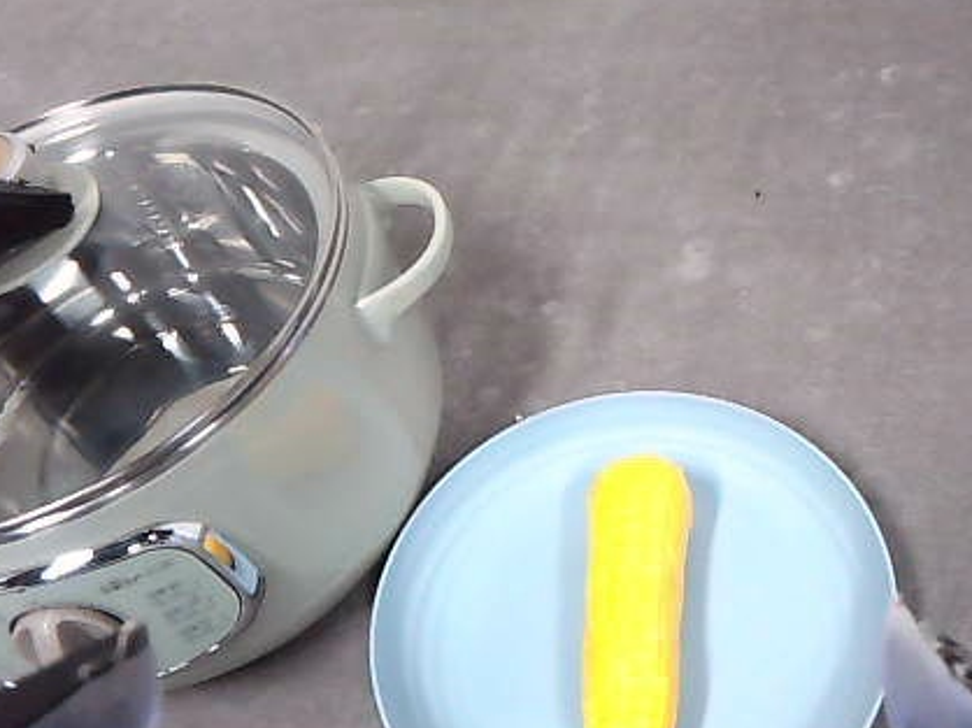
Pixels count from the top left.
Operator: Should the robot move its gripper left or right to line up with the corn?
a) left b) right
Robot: b
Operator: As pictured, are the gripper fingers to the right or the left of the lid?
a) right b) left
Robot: a
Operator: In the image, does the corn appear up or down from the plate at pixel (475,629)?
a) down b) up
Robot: b
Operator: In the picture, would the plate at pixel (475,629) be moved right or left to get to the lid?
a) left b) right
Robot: a
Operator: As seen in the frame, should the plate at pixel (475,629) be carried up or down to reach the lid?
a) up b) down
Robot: a
